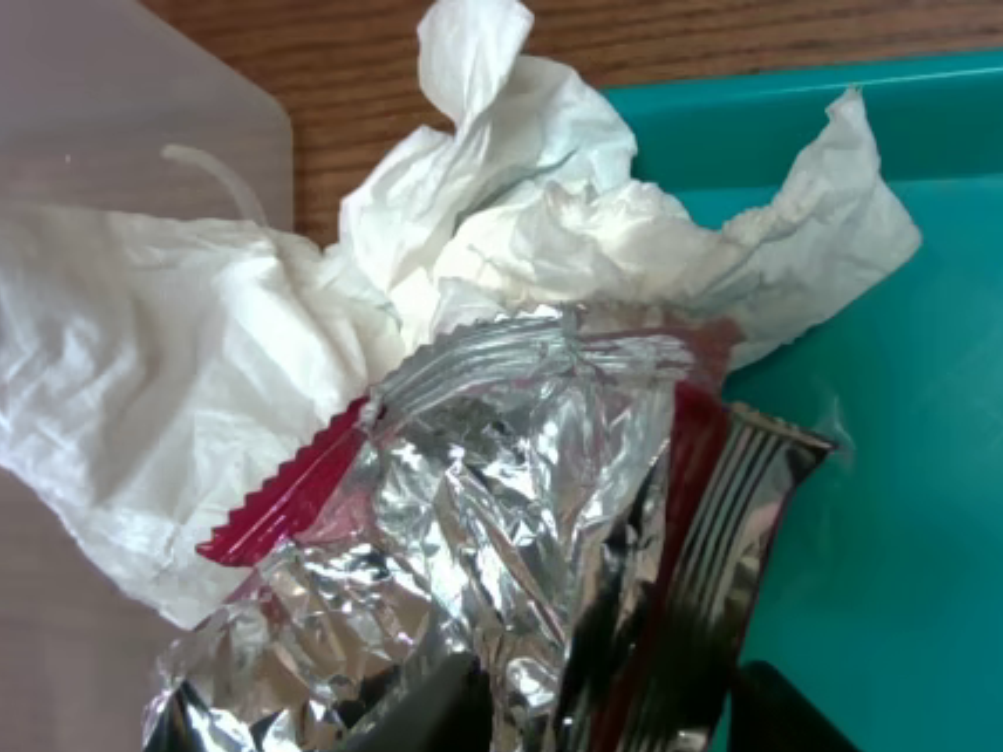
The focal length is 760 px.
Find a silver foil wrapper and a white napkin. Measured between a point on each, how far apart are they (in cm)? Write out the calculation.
Silver foil wrapper: at (540, 535), depth ≈ 8.2 cm
White napkin: at (158, 343), depth ≈ 10.4 cm
Gap across the image ≈ 5.9 cm
Depth gap = 10.4 - 8.2 = 2.2 cm
Straight-line distance = √(gap across the image² + depth gap²) = √(5.9² + 2.2²) = 6.3 cm
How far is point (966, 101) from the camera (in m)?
0.12
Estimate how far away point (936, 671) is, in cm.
12.7
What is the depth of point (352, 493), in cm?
9.2
